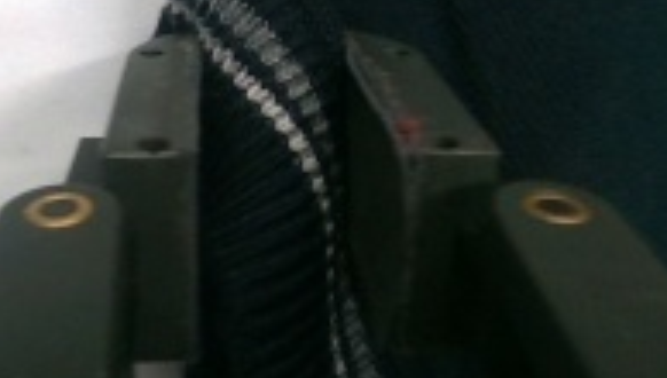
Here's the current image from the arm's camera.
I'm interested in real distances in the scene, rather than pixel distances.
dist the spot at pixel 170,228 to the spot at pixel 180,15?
roughly 47 millimetres

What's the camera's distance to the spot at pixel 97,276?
The spot at pixel 97,276 sits about 67 millimetres away.

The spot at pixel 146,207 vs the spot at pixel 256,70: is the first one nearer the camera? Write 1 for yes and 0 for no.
1

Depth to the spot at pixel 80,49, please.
132 millimetres.

